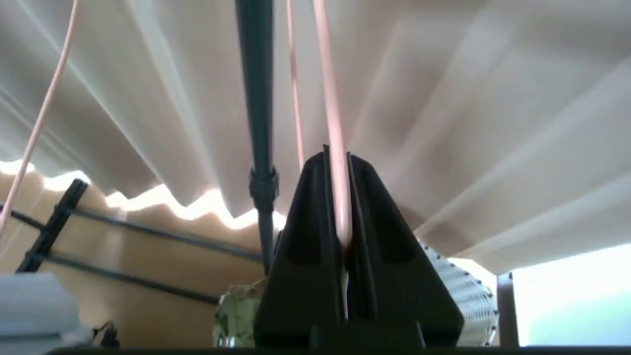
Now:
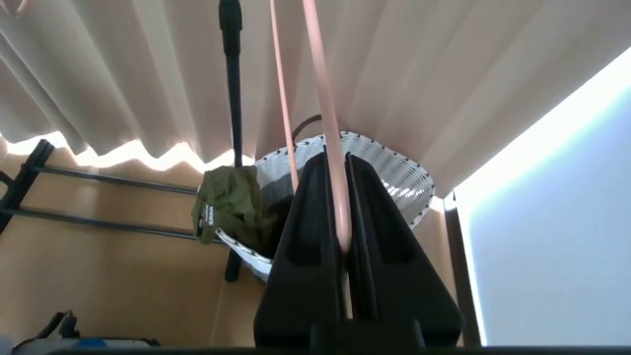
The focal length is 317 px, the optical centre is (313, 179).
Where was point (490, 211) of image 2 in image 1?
[555, 313]
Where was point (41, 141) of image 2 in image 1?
[75, 180]
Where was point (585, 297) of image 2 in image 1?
out of view
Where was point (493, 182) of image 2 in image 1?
[563, 282]
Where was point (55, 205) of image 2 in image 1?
[83, 252]
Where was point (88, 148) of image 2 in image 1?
[116, 190]
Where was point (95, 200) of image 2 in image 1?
[121, 249]
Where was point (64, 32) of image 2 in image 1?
[87, 109]
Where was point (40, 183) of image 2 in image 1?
[70, 227]
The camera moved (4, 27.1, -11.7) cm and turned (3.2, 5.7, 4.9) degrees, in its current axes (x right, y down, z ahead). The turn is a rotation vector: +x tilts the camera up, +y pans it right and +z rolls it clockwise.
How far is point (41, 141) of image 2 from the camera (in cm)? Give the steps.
In image 1: (75, 180)
Lens distortion: too large to triangulate
Depth ~ 108.7 cm
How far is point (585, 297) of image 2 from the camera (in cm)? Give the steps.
In image 1: out of view, so can't triangulate
Depth ~ 73.3 cm
